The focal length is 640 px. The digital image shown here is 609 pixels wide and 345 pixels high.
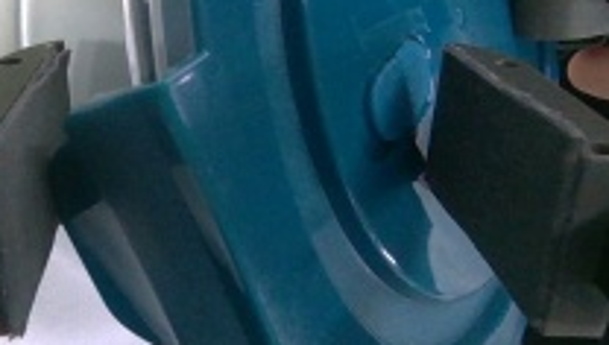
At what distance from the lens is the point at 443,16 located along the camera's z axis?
0.12 meters

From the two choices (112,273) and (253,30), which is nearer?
(253,30)

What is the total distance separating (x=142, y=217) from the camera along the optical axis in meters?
0.08

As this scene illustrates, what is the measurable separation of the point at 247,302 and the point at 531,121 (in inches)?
1.56

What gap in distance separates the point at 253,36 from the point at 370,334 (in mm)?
45

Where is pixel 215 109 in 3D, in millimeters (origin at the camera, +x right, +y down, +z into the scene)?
(-10, -7, 70)

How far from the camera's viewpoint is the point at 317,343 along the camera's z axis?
0.08 metres

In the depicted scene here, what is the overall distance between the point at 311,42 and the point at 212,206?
0.03m

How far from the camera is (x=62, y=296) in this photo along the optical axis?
5.32 inches

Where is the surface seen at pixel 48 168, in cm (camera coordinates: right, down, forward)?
(-3.5, 0.0, 8.3)

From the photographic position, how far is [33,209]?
7.8 cm

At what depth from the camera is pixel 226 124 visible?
72mm

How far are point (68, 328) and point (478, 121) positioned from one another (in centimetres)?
9.7

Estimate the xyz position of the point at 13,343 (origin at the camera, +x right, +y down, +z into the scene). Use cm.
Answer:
(-5.9, 3.5, 12.5)

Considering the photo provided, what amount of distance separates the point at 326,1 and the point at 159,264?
4.2 cm

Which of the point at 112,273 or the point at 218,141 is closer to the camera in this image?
the point at 218,141

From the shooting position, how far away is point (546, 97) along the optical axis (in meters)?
0.08

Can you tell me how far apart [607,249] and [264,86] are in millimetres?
41

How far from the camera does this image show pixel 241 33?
0.242 ft

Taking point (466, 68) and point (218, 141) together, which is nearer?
point (218, 141)

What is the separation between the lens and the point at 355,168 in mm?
89
